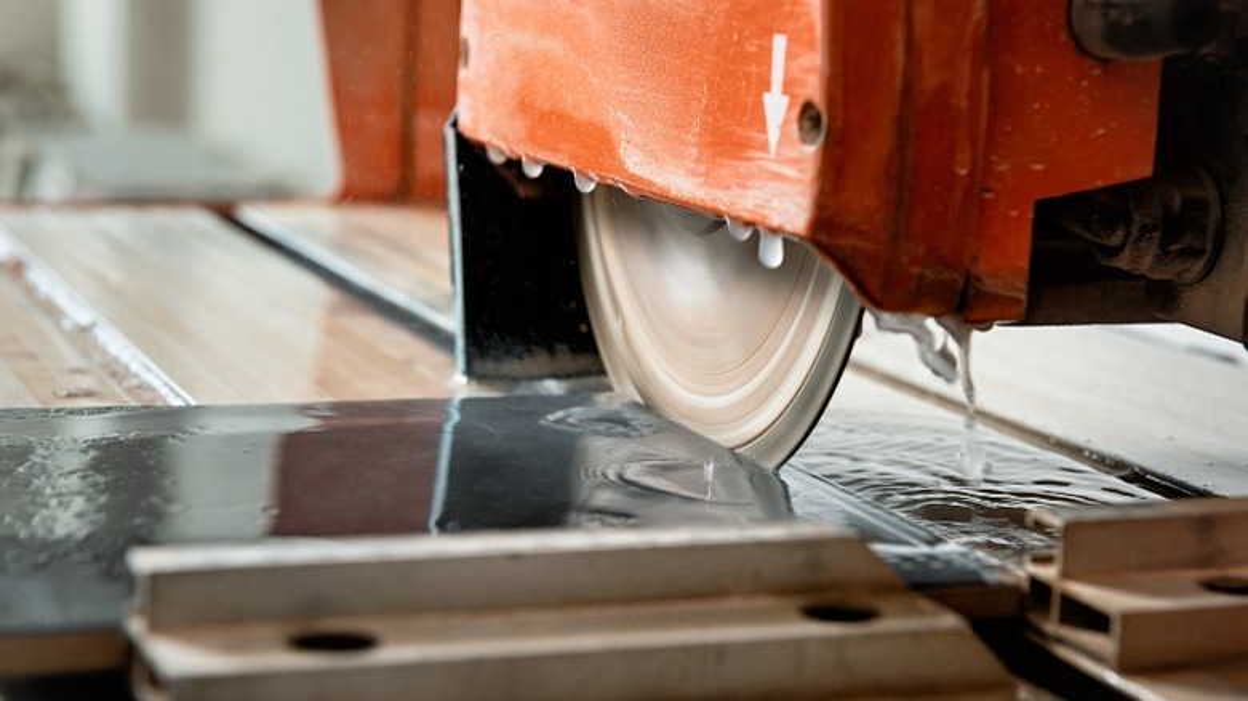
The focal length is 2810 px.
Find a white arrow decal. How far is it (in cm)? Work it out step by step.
Pixel: (776, 92)
Endpoints: (772, 154), (780, 34)
Apparent span = √((780 - 772)² + (154 - 34)²) = 120 px
Real span ≈ 5.5 cm
Depth = focal length × real span / apparent span = 2810 × 5.5 / 120 = 128.8 cm
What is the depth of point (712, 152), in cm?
134.5
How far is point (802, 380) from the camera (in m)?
1.52
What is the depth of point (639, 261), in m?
1.70
